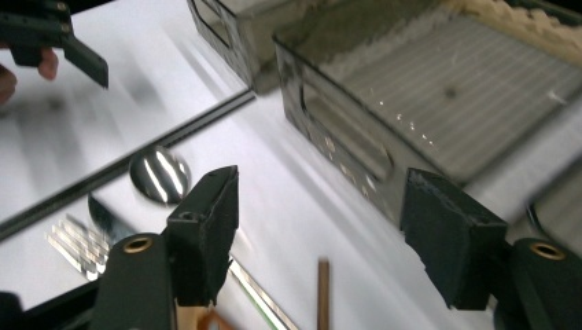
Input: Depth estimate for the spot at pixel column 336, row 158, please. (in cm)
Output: 21.4
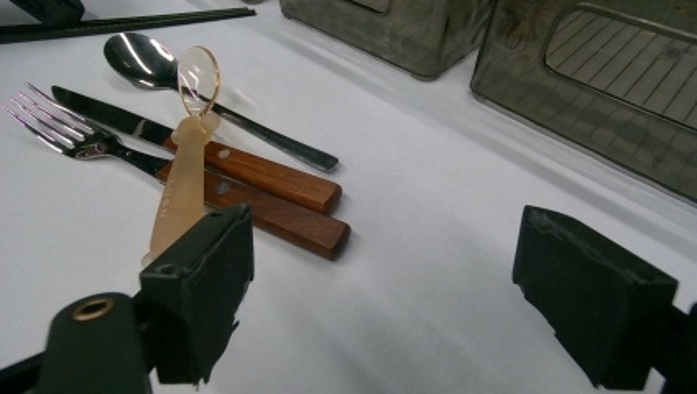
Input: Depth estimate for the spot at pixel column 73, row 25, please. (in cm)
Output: 28.2
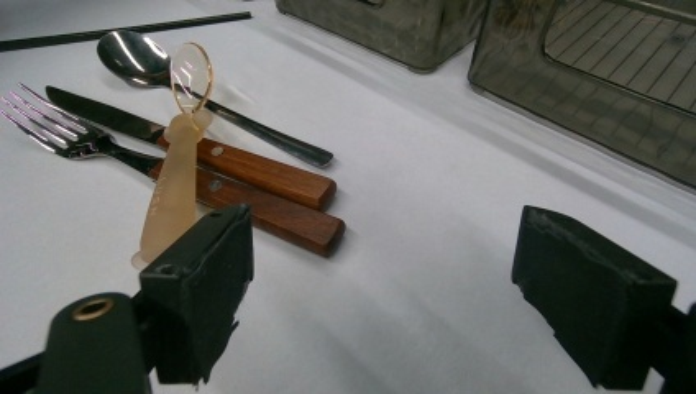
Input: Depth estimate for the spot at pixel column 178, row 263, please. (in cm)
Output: 6.3
